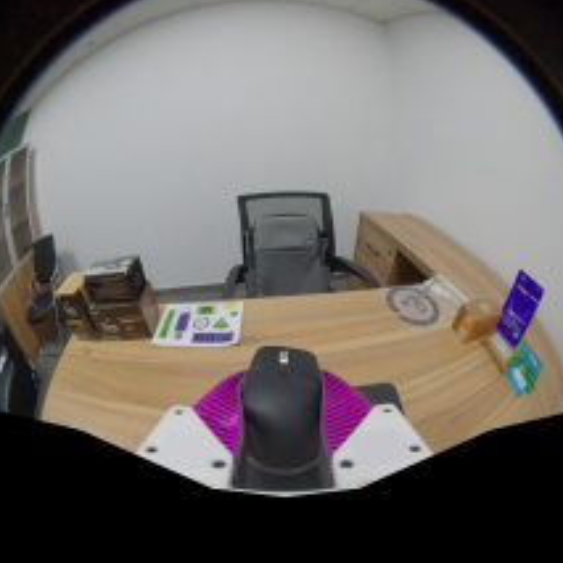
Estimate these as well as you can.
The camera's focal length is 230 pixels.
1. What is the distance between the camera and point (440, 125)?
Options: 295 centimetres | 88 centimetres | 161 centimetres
88 centimetres
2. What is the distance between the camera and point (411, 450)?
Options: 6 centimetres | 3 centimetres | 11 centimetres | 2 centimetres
6 centimetres
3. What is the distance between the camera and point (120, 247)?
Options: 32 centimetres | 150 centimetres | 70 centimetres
150 centimetres
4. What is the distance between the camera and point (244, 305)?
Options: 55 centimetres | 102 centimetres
55 centimetres
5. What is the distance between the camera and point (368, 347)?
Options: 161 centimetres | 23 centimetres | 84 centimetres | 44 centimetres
44 centimetres
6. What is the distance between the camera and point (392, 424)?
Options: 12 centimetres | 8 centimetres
8 centimetres
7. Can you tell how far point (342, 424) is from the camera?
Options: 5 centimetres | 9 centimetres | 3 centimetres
9 centimetres
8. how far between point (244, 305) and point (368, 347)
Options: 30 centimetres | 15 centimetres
30 centimetres
